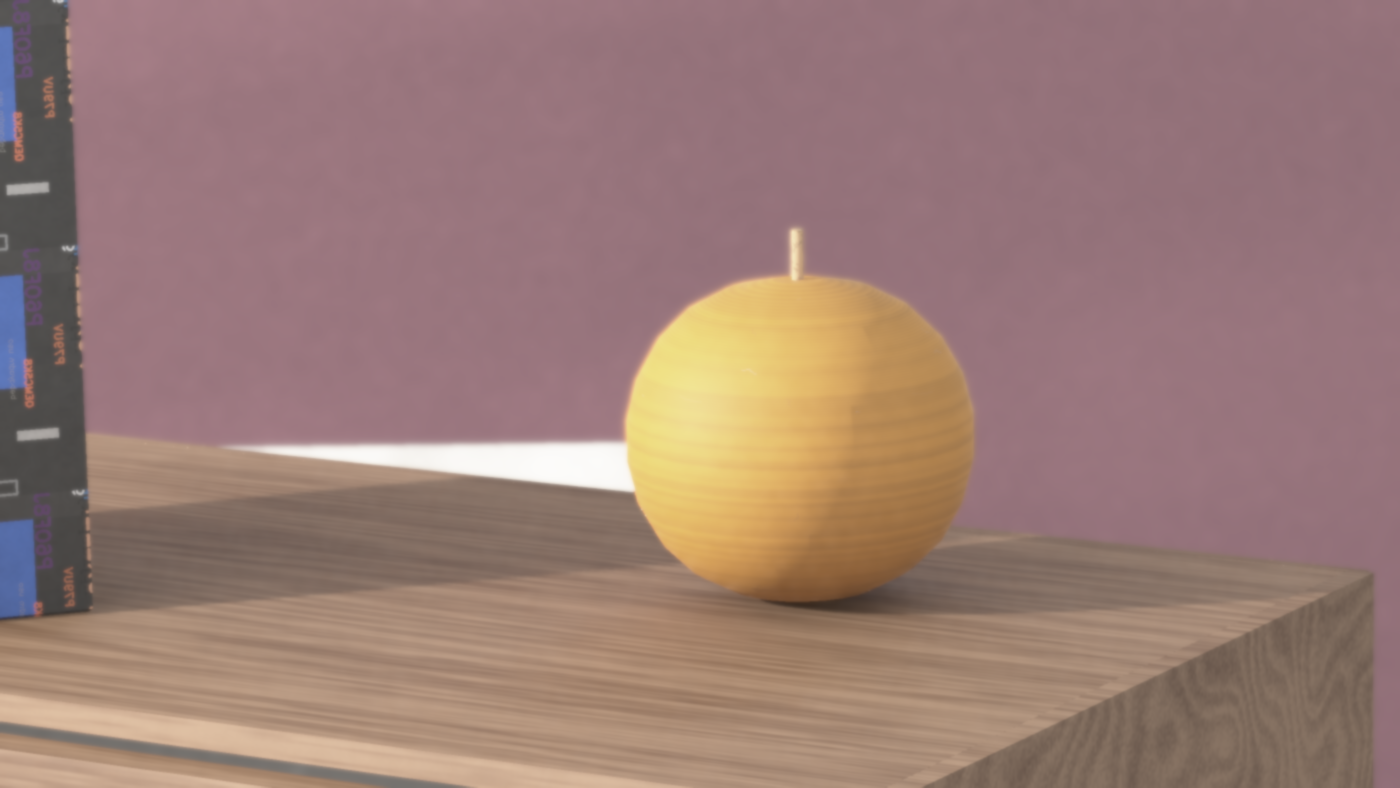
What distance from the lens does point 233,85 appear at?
4437mm

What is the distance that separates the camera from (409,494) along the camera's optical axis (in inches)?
51.17

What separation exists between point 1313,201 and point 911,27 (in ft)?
1.801

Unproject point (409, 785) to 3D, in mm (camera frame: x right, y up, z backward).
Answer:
(-66, -89, -1330)

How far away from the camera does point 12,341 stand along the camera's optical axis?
1.176 meters

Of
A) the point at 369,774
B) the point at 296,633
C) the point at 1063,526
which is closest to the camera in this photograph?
the point at 296,633

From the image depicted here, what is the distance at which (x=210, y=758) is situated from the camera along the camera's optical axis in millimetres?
1358

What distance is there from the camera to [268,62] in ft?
14.622

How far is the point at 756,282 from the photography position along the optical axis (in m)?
1.184

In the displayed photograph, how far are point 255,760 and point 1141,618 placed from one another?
26.7 cm

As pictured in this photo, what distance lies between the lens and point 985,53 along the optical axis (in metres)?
4.984

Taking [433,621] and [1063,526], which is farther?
[1063,526]

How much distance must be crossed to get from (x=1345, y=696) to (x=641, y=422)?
0.511 ft

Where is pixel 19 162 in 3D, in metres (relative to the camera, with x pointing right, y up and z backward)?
(-0.136, 0.046, -1.170)

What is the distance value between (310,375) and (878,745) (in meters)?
3.468

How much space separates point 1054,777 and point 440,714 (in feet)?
0.382

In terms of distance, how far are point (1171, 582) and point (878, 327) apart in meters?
0.087

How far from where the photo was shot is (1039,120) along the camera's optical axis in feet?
16.533

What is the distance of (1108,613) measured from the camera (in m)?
1.174

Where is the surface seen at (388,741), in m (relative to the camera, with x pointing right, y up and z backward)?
(-0.058, -0.064, -1.084)

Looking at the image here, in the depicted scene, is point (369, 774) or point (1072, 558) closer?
point (1072, 558)

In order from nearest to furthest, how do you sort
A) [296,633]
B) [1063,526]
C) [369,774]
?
1. [296,633]
2. [369,774]
3. [1063,526]

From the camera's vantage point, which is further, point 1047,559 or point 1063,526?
point 1063,526
